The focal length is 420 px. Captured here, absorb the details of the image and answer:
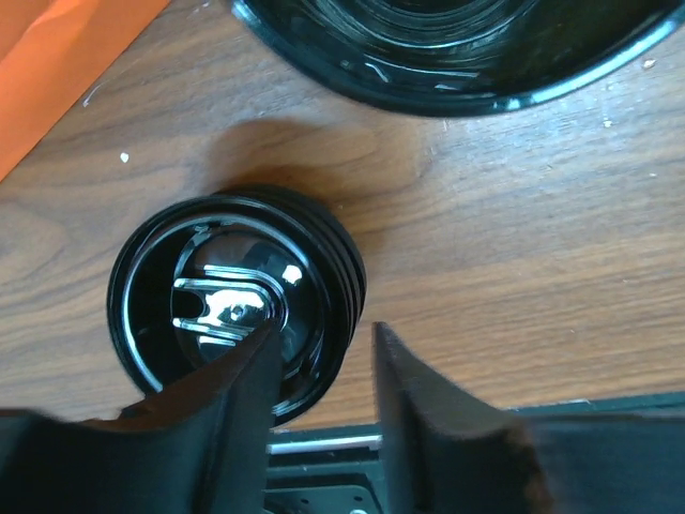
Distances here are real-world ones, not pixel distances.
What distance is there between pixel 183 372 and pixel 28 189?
0.127m

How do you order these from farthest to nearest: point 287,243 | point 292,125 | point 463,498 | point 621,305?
point 621,305
point 292,125
point 287,243
point 463,498

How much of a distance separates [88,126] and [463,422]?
0.197m

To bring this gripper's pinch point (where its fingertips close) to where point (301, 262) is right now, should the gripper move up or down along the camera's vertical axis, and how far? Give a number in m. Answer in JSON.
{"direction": "up", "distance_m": 0.024}

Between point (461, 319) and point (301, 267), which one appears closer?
point (301, 267)

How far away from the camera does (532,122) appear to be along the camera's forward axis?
0.161 meters

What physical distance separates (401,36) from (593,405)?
21.9 centimetres

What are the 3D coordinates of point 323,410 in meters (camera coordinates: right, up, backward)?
(-0.016, -0.095, -0.263)

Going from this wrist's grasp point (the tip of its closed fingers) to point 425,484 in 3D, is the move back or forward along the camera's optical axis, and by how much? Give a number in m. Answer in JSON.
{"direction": "back", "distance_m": 0.093}

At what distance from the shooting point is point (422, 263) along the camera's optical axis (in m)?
0.199

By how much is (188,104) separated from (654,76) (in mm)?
178

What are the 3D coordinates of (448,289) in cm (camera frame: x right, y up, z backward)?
(4.9, -1.4, -20.5)

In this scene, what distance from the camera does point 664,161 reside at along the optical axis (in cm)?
16.2

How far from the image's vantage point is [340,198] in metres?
0.187

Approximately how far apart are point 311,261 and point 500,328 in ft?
0.391

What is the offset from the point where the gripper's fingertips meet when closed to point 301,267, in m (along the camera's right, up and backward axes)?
(-0.009, 0.022, -0.002)

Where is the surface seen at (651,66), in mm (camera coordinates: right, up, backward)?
(107, 69, -147)

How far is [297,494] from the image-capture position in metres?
0.301

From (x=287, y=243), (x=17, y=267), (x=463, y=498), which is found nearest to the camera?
(x=463, y=498)

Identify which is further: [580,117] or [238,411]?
[580,117]

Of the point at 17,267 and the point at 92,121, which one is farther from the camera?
the point at 17,267

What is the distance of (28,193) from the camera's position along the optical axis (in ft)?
0.673

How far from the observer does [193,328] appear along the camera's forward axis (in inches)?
6.55

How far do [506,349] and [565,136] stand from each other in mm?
112

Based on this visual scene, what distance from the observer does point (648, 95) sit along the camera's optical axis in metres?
0.151

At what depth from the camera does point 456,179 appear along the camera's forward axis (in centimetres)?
17.6

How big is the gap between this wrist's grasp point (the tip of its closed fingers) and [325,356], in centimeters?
1.3
